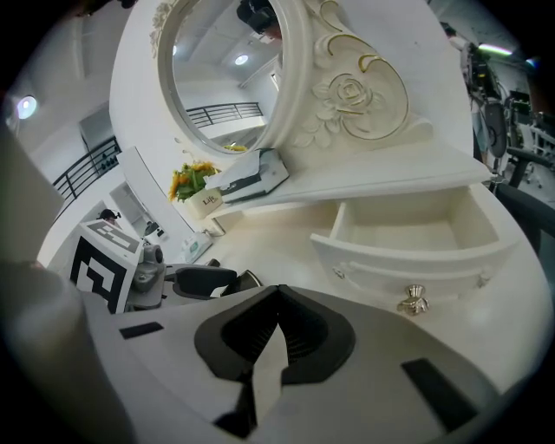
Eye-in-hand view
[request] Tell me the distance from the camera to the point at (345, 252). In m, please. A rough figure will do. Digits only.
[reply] 0.09
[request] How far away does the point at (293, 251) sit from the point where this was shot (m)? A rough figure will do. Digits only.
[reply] 0.22
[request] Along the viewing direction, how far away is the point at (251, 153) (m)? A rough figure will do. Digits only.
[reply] 0.23
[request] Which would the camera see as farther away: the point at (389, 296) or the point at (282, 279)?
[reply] point at (282, 279)
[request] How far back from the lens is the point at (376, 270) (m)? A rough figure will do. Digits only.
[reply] 0.08
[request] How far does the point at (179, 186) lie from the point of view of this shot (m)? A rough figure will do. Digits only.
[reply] 0.35
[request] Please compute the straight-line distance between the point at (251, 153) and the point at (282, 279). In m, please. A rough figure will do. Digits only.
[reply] 0.22
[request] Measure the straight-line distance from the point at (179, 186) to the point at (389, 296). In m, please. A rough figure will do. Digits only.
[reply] 0.52
